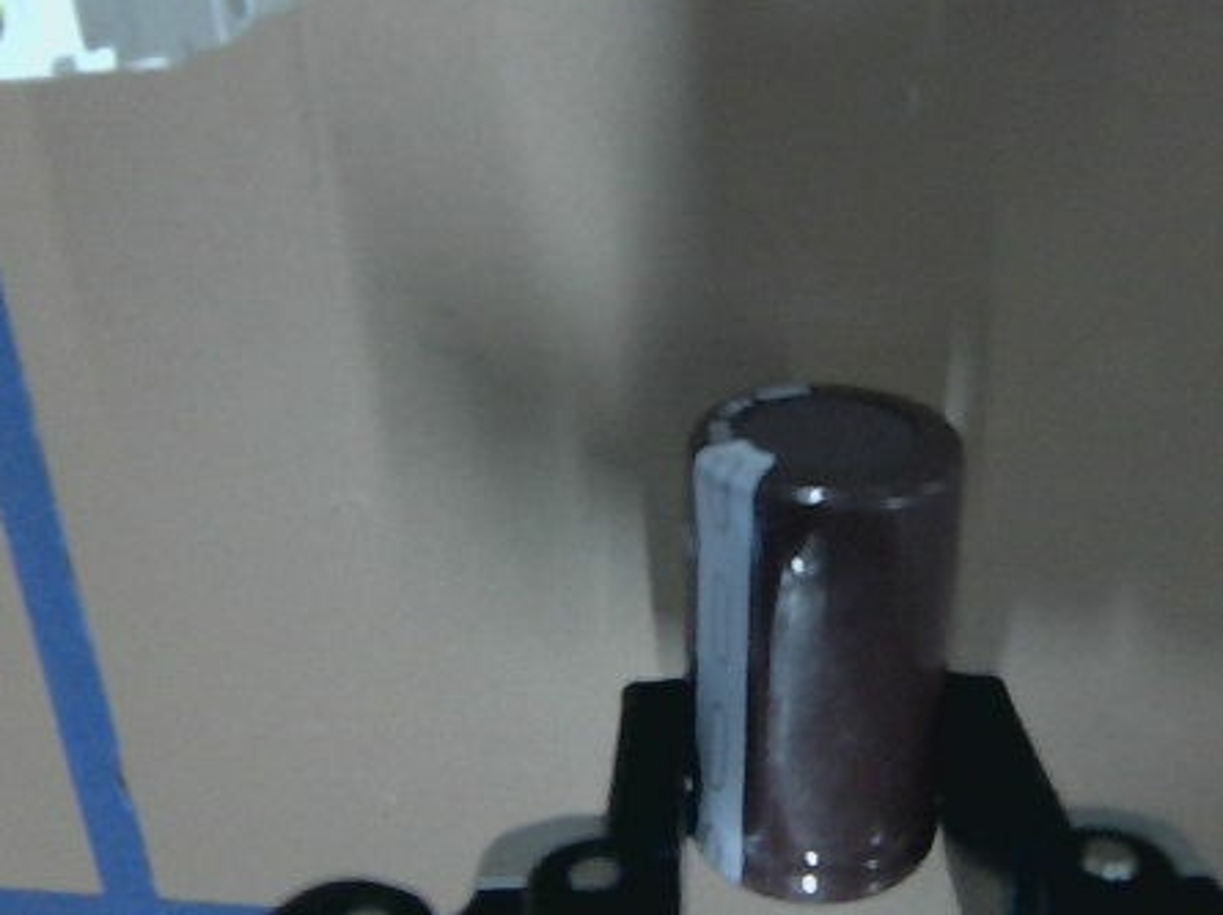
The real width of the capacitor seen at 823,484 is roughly 2.8 cm.
